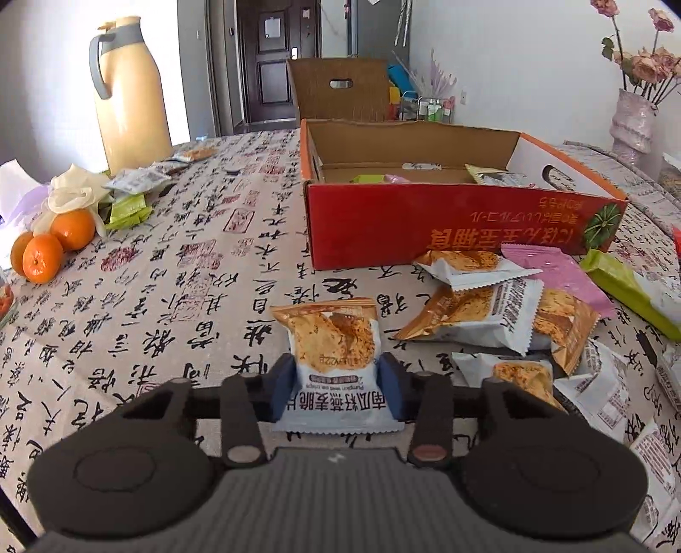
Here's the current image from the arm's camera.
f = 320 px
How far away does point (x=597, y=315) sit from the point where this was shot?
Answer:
About 14.7 centimeters
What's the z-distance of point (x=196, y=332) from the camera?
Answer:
About 19.3 centimeters
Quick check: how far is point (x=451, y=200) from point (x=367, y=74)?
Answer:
About 112.0 centimeters
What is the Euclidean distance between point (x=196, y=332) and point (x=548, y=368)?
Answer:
About 20.8 centimeters
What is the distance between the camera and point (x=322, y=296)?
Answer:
About 21.9 centimeters
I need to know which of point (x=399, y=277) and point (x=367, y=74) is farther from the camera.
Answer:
Point (x=367, y=74)
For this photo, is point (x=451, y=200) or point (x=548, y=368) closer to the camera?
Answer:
Point (x=548, y=368)
